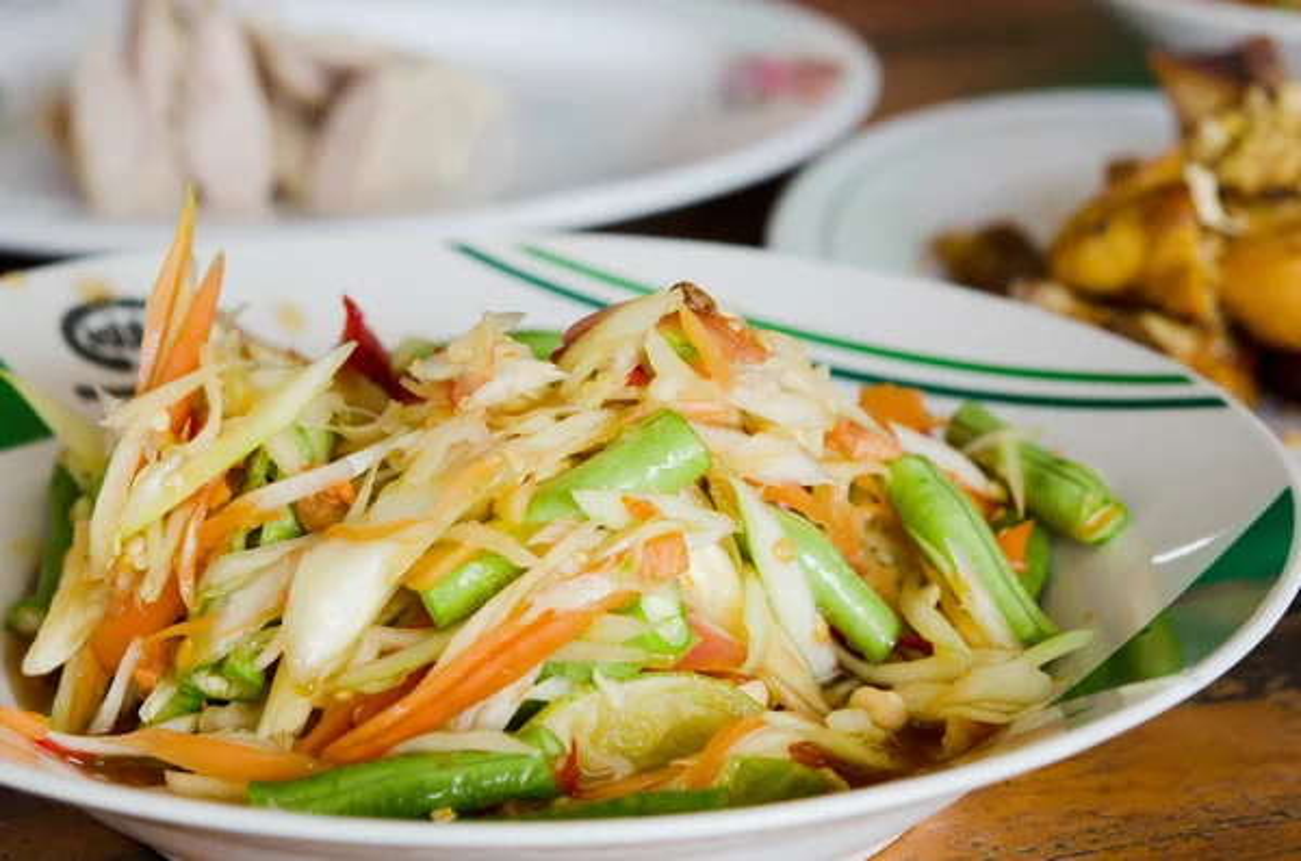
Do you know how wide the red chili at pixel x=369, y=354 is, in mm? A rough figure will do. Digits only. 7
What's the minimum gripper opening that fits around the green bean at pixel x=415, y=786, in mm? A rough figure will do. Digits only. 9
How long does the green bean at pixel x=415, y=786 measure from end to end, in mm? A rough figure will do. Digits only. 44
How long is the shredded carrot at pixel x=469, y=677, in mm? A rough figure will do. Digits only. 51
